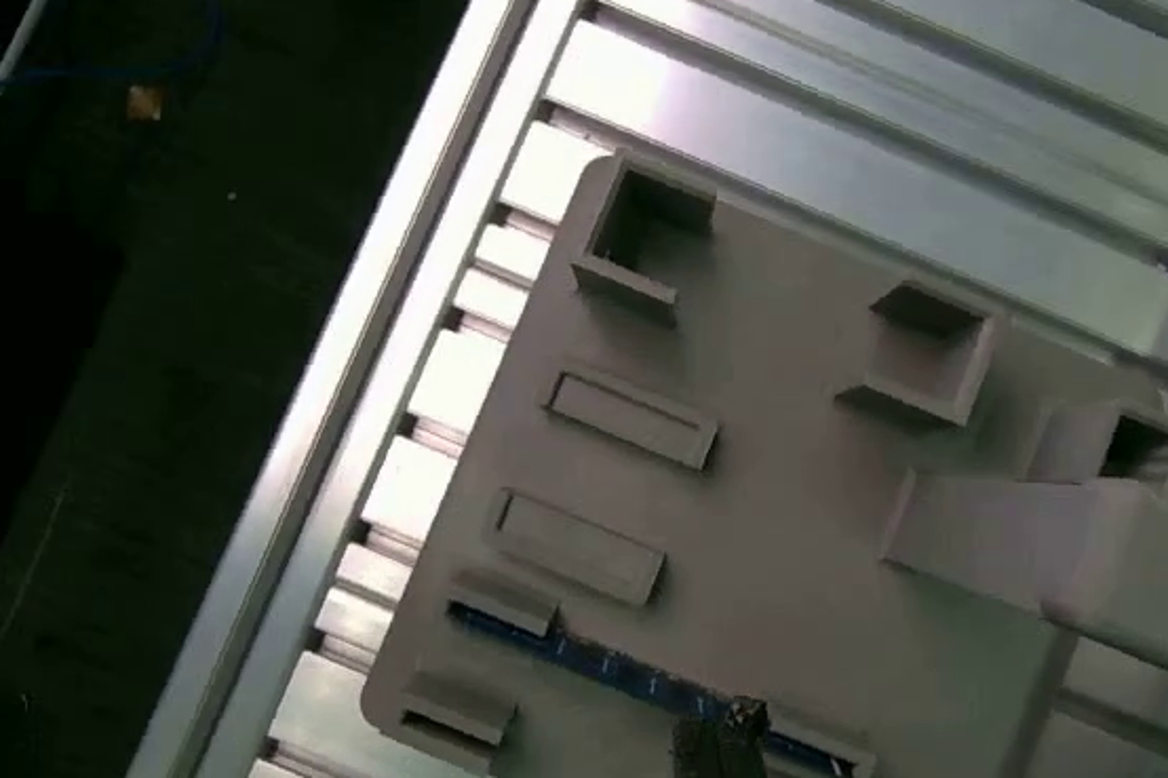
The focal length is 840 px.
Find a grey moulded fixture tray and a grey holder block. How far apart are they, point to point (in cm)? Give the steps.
Grey moulded fixture tray: at (776, 467), depth: about 28.1 cm
Grey holder block: at (1141, 572), depth: about 14.4 cm
Offset across the image: about 4.6 cm
Depth offset = 28.1 - 14.4 = 13.7 cm
Straight-line distance = sqrt(offset across the image^2 + depth offset^2) = sqrt(4.6^2 + 13.7^2) = 14.5 cm
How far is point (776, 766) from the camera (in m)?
0.26
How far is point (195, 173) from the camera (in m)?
1.09
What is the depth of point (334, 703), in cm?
28.1
